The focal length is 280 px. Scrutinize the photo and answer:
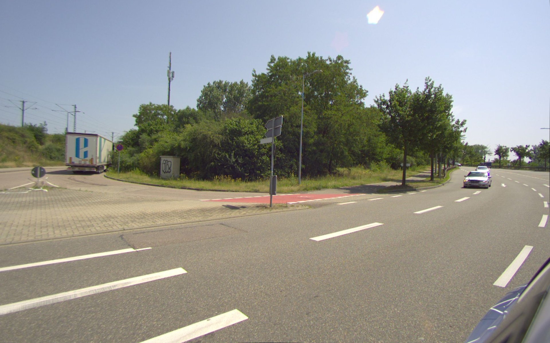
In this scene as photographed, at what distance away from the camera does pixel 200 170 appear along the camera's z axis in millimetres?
25114

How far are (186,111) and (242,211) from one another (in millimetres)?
27986

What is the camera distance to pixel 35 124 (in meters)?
48.8

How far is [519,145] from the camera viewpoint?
244 ft

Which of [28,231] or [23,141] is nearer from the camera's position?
[28,231]

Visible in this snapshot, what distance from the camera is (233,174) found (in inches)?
956

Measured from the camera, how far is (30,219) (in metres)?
7.59

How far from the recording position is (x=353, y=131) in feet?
99.1

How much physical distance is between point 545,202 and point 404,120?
9.37 metres

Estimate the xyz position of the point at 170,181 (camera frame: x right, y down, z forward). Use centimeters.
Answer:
(-748, 93, 2117)

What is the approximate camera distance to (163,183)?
21005 mm

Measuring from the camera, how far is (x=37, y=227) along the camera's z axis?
22.4 ft

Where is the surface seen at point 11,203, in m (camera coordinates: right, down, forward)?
(-9.61, 1.26, 10.52)

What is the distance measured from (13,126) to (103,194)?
4437cm

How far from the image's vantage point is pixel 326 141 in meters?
30.1

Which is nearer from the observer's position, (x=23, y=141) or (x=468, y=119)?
(x=468, y=119)

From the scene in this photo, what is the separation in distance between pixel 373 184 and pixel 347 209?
14721 mm

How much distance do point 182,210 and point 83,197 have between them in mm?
5934

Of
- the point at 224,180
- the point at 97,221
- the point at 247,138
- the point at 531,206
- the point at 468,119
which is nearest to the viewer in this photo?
the point at 97,221

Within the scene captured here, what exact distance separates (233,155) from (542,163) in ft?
292

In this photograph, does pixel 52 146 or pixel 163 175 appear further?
pixel 52 146

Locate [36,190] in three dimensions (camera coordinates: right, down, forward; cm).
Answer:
(-1197, 108, 1446)

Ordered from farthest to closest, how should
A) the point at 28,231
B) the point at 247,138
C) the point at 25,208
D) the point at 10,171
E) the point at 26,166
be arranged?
the point at 26,166, the point at 10,171, the point at 247,138, the point at 25,208, the point at 28,231
